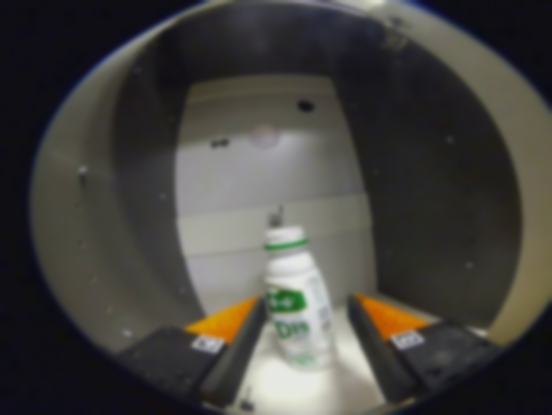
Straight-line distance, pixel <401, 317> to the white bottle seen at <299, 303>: 8.8 cm.
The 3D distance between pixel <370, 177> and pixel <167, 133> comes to 38.6 cm.
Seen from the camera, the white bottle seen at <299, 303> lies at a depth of 14.0 cm.
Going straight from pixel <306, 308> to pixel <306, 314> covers 0.8 cm.
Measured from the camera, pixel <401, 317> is 7.5 cm away.
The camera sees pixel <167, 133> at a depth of 26.6 cm.
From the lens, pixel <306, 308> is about 14.0 cm away.
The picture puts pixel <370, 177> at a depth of 30.1 cm.
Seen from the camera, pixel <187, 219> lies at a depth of 30.0 cm.
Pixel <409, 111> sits 16.4 cm from the camera.
